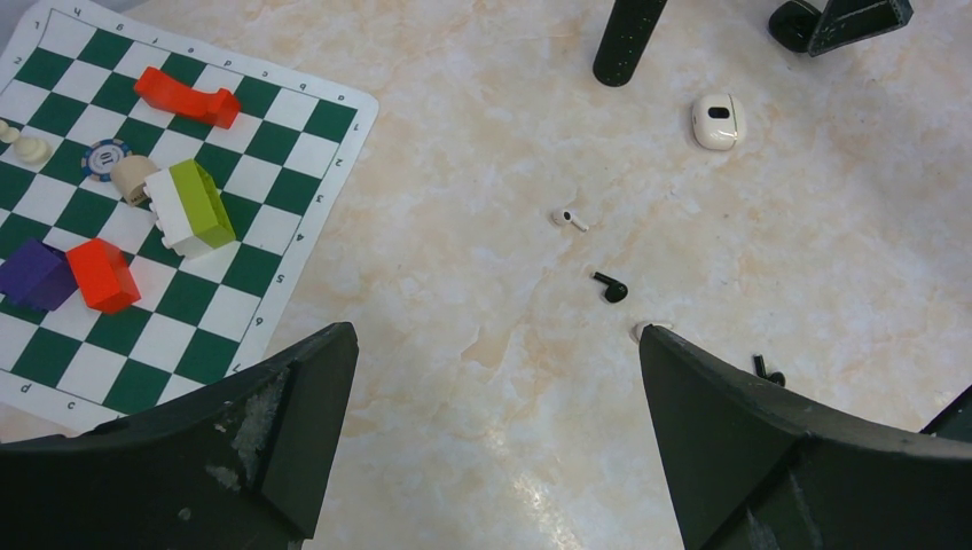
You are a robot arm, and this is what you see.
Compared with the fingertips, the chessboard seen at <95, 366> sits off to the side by 30 cm to the left.
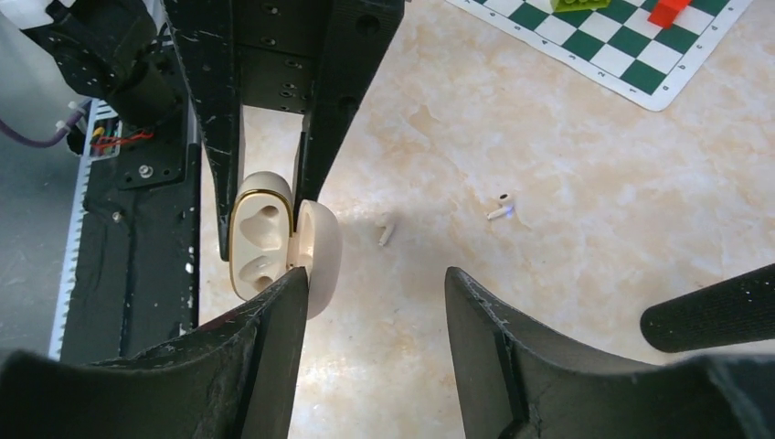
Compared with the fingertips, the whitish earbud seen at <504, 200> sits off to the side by 11 cm to the right.
